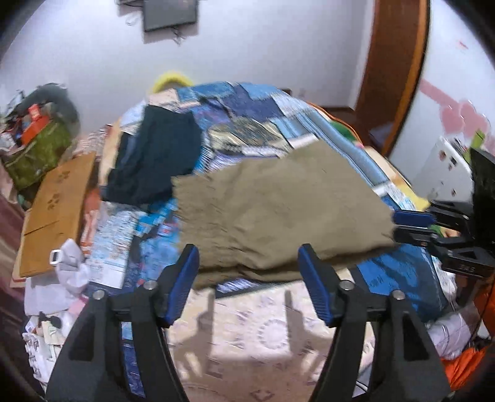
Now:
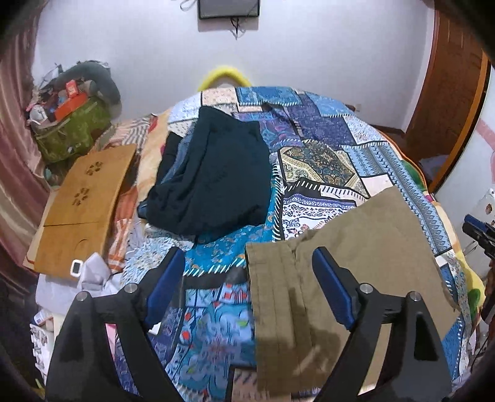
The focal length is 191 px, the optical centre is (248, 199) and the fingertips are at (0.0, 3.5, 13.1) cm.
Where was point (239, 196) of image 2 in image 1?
[176, 166]
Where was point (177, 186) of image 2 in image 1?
[128, 167]
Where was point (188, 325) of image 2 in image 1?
[142, 272]
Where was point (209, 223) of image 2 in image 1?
[155, 190]
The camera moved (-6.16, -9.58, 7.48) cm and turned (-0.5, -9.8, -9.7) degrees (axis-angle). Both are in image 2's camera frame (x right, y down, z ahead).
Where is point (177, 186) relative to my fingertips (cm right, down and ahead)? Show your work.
Same point in image 1: (128, 167)
Lens distortion: too large to triangulate
Estimated depth ≈ 34.8 cm
Right of the camera ≈ -13.7 cm
Down from the camera ≈ -2.5 cm
Offset = (right, down, depth) - fingertips = (-13.7, -2.5, 34.8) - (0.0, 3.5, 13.1) = (-13.7, -6.0, 21.7) cm
Would closing now pinch that exact spot? no
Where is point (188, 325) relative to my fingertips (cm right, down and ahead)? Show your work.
Same point in image 1: (142, 272)
Lens distortion: too large to triangulate
Estimated depth ≈ 23.6 cm
Right of the camera ≈ -9.3 cm
Down from the camera ≈ 19.6 cm
Offset = (right, down, depth) - fingertips = (-9.3, 19.6, 23.6) - (0.0, 3.5, 13.1) = (-9.3, 16.1, 10.5) cm
Would closing now pinch that exact spot? no
